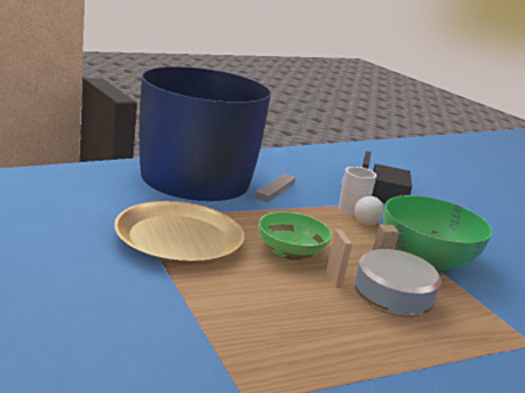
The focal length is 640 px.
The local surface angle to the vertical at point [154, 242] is 90°.
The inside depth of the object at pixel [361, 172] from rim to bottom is 0.052 m.
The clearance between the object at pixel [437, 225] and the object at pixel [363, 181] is 0.051 m.
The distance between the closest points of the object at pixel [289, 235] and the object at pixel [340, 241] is 0.012 m.
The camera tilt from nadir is 67°.
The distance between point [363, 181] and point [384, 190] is 0.087 m.
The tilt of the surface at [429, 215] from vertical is 19°.
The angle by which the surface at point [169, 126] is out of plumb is 1°.
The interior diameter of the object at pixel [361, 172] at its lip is 0.037 m.
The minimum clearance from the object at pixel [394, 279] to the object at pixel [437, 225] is 0.018 m.
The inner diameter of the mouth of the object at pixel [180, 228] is 0.136 m.
